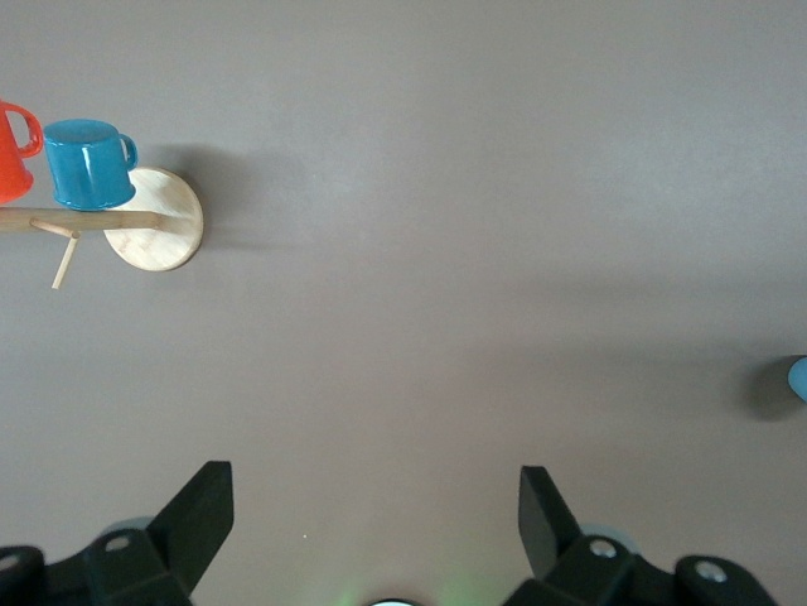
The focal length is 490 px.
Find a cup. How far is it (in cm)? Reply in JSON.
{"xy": [91, 158], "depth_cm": 46.6}
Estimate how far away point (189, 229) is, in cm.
61.9
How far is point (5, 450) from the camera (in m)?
0.696
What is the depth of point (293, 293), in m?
0.635
